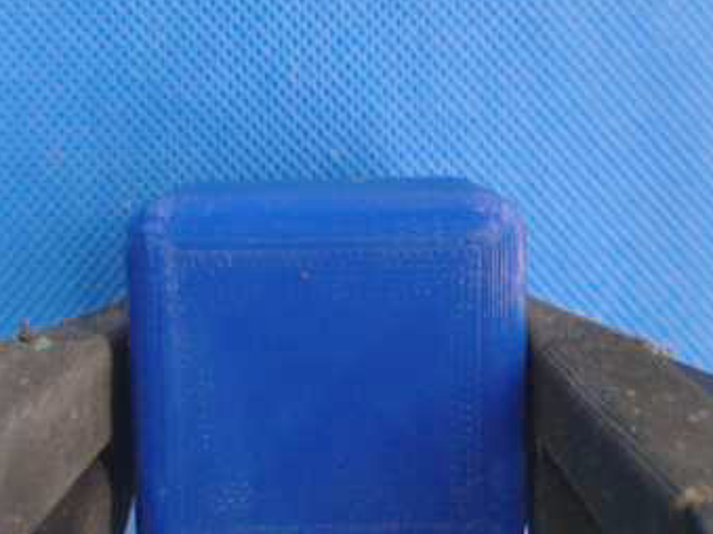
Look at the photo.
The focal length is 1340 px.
<question>How far off is the blue block at (329, 375) from the surface at (184, 261) in cm? Roughly is fine.</question>
<answer>2 centimeters</answer>
<question>How far off is the surface at (104, 497) from the surface at (707, 457) in cm? Roughly is fine.</question>
<answer>7 centimeters</answer>
<question>How far off is the surface at (186, 490) from the surface at (198, 24) in cm? Roughly is fine.</question>
<answer>7 centimeters</answer>
<question>How far off is the surface at (583, 183) from the surface at (642, 236) in cm? Roughly is fine.</question>
<answer>1 centimeter</answer>
<question>Which sits closer to the camera, the surface at (184, 261) or the surface at (583, 183), in this frame?</question>
<answer>the surface at (184, 261)</answer>
